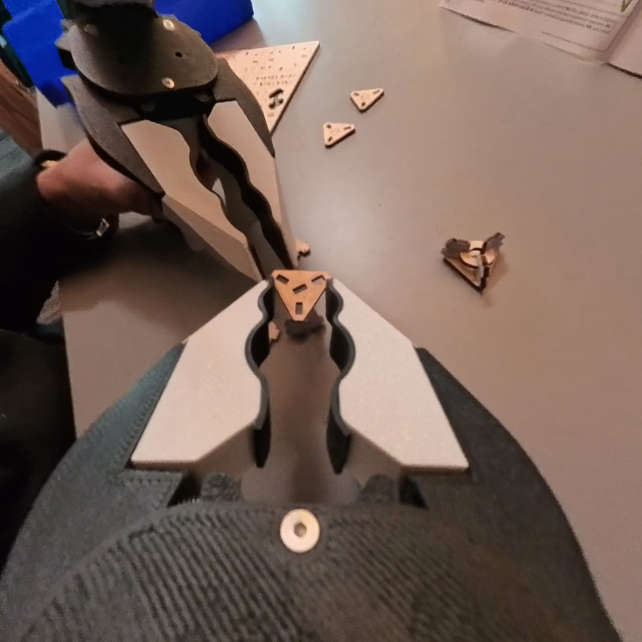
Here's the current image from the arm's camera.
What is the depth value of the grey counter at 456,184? 21.8 centimeters
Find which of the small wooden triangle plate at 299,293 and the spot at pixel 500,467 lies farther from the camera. the small wooden triangle plate at 299,293
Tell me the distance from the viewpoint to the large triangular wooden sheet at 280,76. 32.4 centimeters
